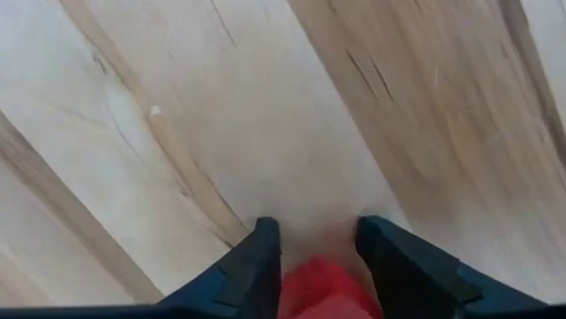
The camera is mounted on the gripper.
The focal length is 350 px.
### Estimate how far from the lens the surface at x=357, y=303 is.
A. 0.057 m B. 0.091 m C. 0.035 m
B

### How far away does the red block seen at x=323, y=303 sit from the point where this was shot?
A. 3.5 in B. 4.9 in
A

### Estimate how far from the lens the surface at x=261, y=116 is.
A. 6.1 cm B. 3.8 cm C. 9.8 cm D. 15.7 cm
C

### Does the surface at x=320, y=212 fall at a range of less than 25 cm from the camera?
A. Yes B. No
A

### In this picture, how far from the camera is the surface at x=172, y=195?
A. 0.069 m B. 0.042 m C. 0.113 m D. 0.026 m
C

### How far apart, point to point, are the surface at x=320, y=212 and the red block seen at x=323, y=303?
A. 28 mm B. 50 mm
A

